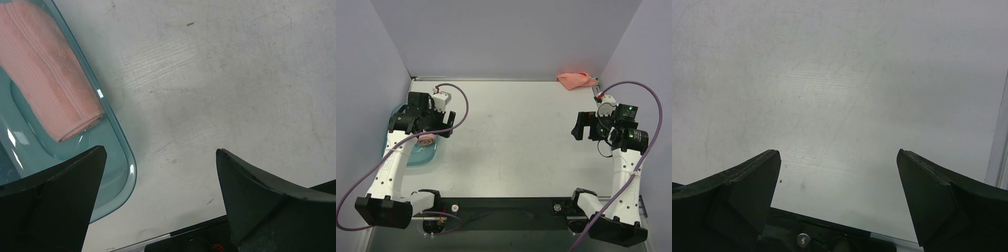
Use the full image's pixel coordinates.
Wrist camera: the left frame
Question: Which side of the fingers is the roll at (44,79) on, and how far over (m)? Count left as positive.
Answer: 0.158

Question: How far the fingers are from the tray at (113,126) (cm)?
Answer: 18.1

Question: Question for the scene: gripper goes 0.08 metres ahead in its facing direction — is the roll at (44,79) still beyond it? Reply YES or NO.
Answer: YES

